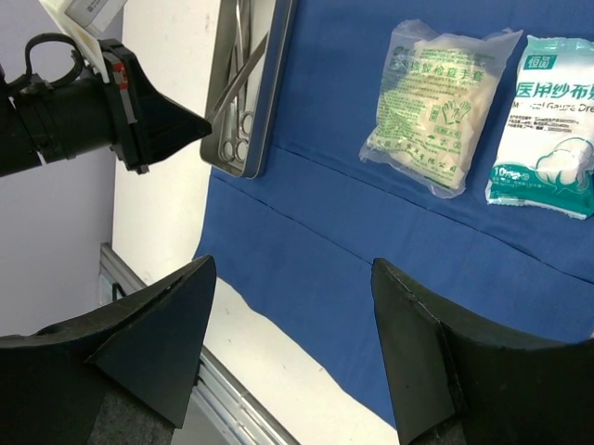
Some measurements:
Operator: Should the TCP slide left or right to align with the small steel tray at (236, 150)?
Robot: left
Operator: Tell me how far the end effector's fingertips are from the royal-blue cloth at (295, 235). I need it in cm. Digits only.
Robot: 23.8
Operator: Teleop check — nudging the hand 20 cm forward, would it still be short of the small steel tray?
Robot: Yes
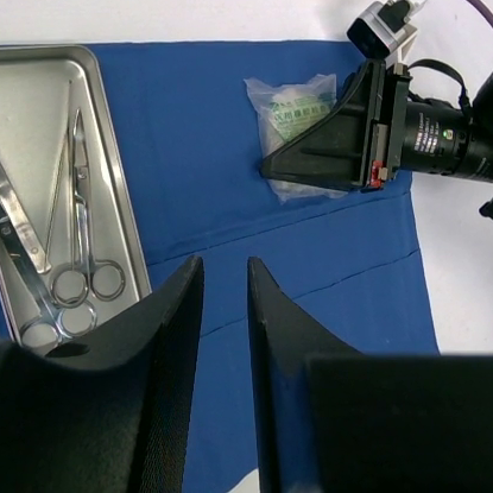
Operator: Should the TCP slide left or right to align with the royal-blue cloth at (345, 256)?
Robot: right
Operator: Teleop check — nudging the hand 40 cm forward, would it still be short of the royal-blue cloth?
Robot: No
